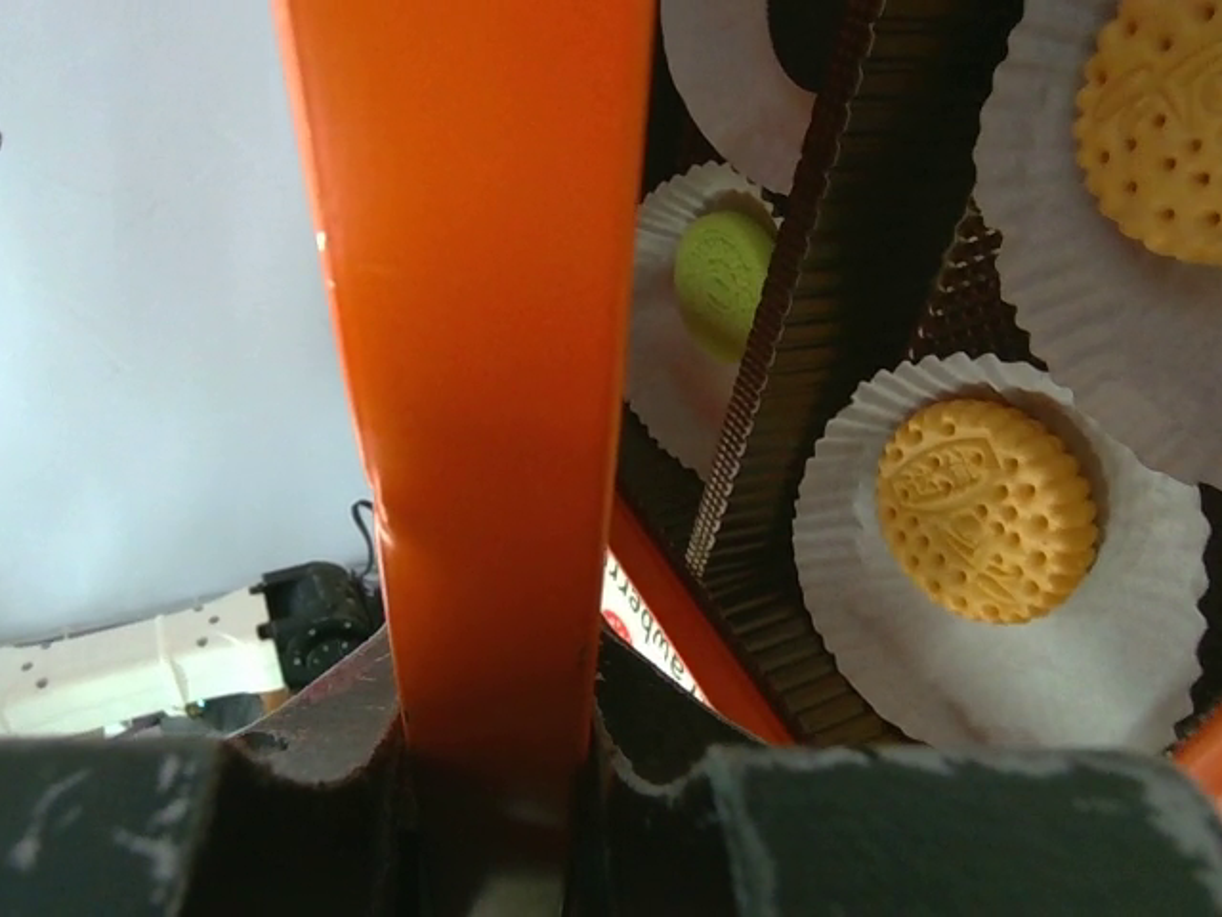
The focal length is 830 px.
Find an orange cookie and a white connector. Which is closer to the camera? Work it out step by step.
Orange cookie: at (984, 505), depth: about 27.2 cm
White connector: at (73, 686), depth: about 53.5 cm
Depths: 27.2 < 53.5
Closer: orange cookie
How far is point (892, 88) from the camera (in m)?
0.221
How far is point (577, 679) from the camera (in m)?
0.074
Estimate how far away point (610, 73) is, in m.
0.045
